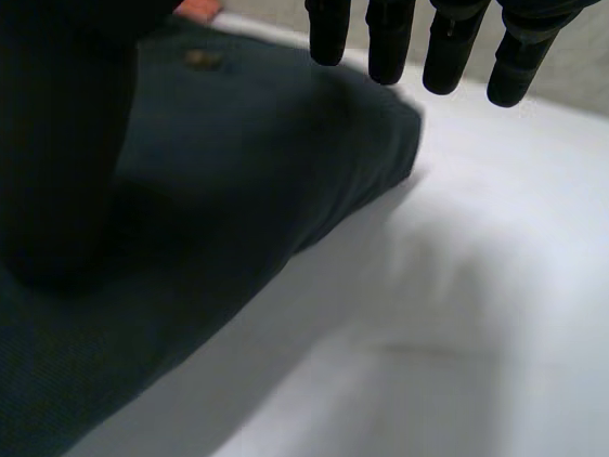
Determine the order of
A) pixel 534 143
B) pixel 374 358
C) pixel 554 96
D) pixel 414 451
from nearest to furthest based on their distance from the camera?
pixel 414 451 < pixel 374 358 < pixel 534 143 < pixel 554 96

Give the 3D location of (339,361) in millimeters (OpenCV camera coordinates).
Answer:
(13, 48, 155)

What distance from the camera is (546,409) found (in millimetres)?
147

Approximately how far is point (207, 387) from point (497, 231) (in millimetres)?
186

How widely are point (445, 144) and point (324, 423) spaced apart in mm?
283

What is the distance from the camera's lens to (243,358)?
0.15 m

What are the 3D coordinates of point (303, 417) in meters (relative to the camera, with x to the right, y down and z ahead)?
(0.000, 0.060, 0.134)

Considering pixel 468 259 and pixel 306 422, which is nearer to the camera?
pixel 306 422

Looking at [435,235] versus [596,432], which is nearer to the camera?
[596,432]

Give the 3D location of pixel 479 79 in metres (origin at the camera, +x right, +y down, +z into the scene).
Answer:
(0.243, -0.207, 0.592)

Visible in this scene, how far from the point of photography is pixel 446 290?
0.20 metres

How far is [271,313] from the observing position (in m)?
0.17

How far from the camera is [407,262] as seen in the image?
0.21 m

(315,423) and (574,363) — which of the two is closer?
(315,423)

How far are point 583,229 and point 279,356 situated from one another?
21.7 centimetres

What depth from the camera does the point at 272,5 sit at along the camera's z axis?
30.24 inches

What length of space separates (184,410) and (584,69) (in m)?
0.59

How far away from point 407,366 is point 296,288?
5.7 cm

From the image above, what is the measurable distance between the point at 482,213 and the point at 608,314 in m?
0.09

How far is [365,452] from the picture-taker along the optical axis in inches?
4.98

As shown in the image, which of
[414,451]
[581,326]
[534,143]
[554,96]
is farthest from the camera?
[554,96]

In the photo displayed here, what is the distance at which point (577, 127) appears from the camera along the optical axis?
461mm

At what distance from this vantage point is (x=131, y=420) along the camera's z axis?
127 millimetres
